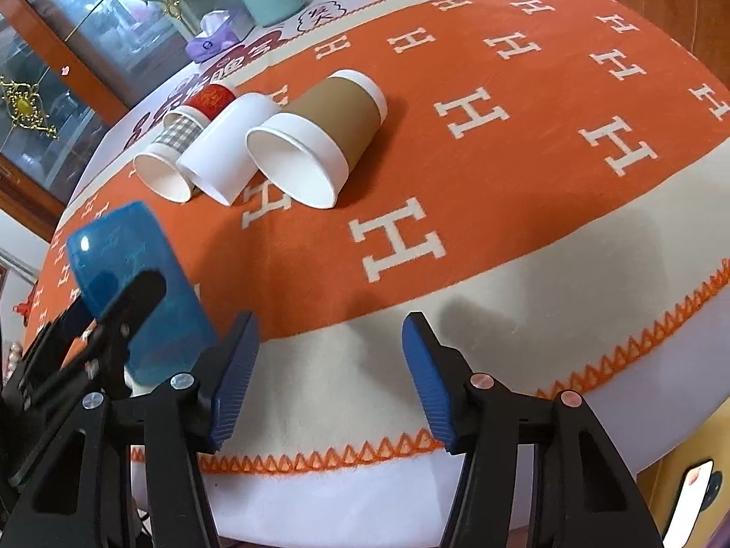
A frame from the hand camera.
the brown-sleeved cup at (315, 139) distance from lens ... 17.1 centimetres
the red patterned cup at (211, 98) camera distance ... 29.9 centimetres
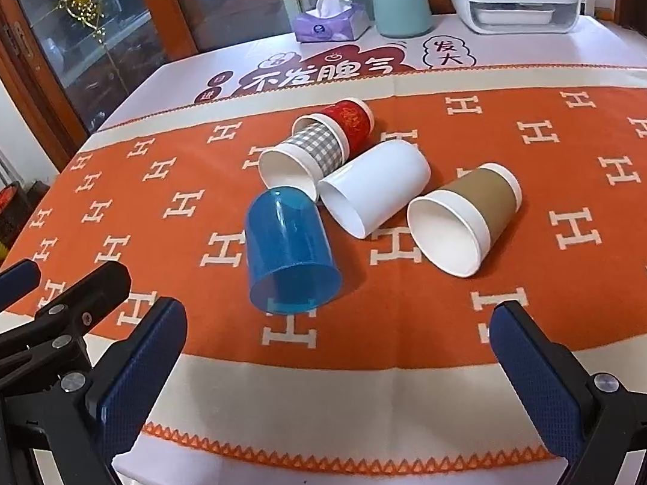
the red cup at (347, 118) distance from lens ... 38.8 centimetres
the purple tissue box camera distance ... 67.1 centimetres
